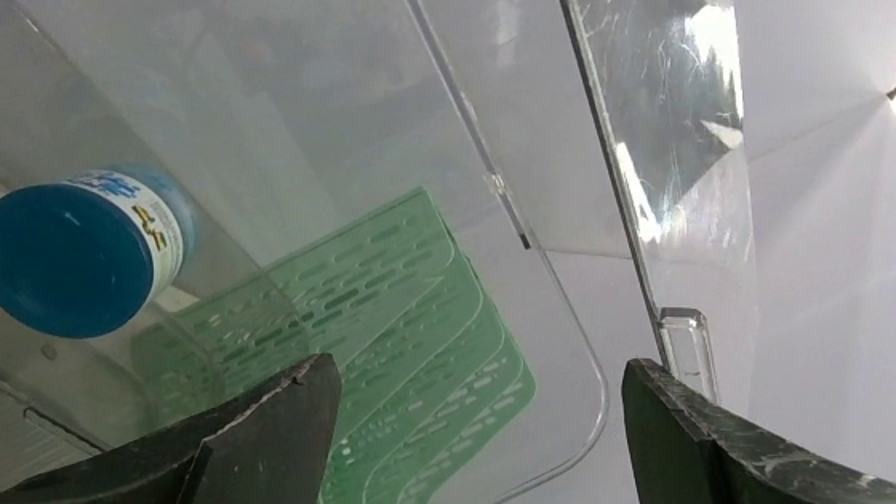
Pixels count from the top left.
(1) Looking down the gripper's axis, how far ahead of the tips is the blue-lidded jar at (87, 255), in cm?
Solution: 9.0
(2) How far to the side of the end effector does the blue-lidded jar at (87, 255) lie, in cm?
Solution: 16.2 to the left
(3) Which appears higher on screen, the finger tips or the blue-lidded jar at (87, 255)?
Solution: the blue-lidded jar at (87, 255)
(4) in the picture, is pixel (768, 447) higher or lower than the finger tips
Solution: lower
